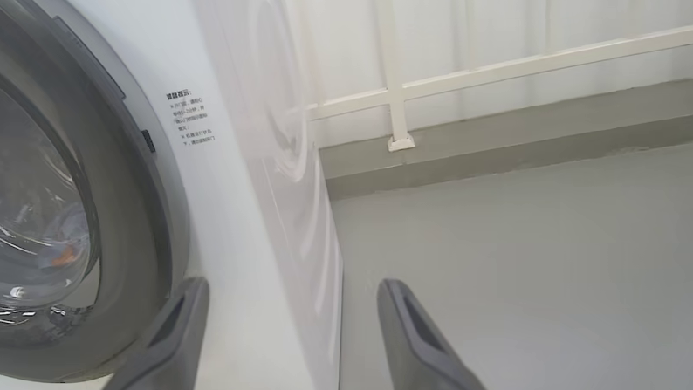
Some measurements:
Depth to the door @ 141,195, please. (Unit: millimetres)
Looks like 337 mm.
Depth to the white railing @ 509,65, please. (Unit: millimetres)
Looks like 1286 mm.
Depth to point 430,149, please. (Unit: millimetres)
Looks like 1299 mm.
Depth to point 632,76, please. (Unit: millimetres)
Looks like 1405 mm.
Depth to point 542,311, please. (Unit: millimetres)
Looks like 762 mm.
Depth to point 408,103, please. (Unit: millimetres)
Looks like 1414 mm.
